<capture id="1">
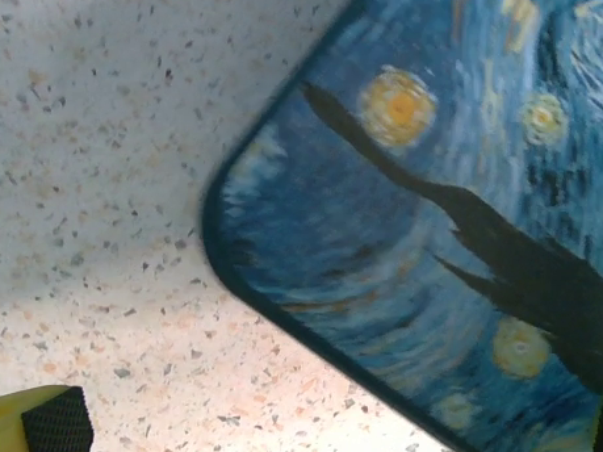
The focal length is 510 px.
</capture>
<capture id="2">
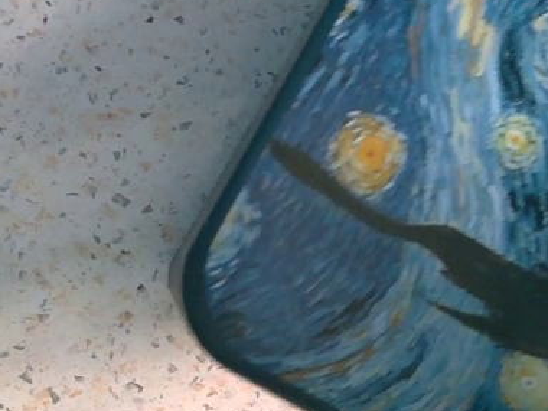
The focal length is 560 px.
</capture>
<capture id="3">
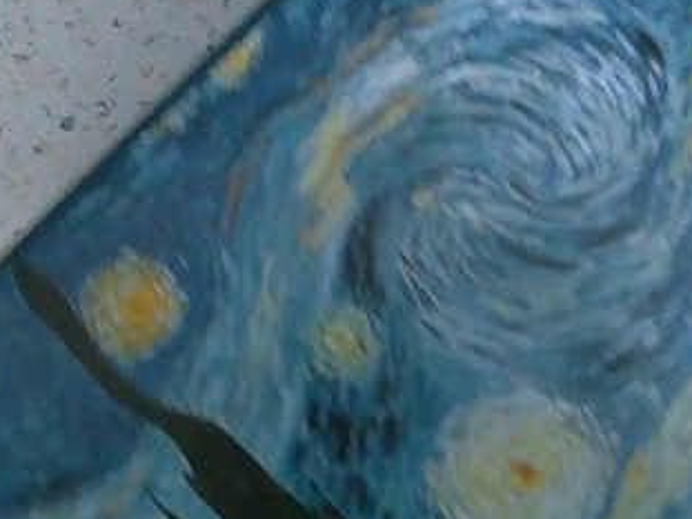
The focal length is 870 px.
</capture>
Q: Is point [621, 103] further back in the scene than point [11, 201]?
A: No.
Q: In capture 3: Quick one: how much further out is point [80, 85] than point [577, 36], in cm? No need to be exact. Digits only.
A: 7
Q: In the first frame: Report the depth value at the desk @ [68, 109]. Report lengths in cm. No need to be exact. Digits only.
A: 15
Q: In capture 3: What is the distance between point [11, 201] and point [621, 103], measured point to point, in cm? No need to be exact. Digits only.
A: 13
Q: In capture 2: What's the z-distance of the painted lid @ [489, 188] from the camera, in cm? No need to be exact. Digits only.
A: 11
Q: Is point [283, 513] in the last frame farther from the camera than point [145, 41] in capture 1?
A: No.
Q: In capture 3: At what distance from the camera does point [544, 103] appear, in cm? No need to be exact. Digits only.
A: 12
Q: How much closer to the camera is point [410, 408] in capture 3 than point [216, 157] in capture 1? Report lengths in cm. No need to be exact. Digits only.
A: 4
